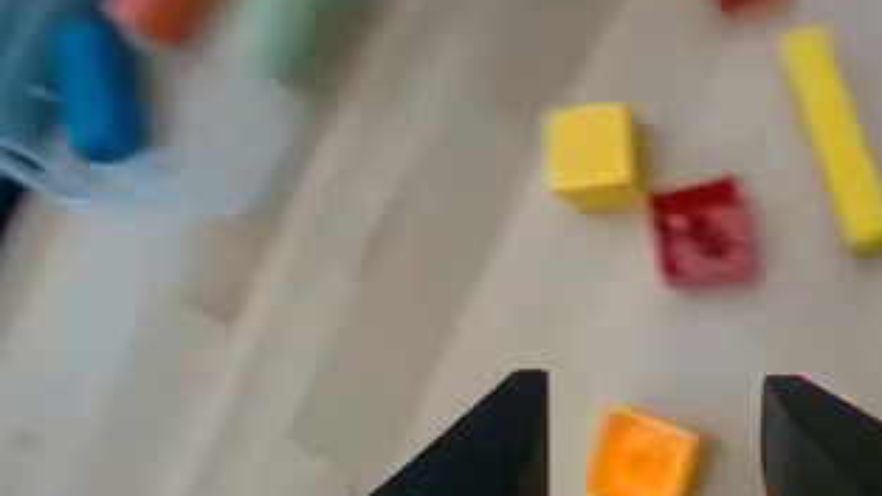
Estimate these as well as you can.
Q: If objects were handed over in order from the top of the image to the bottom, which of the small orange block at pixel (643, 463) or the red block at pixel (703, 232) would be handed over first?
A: the red block
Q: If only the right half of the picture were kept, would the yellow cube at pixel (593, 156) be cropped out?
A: no
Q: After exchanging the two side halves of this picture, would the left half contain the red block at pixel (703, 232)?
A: yes
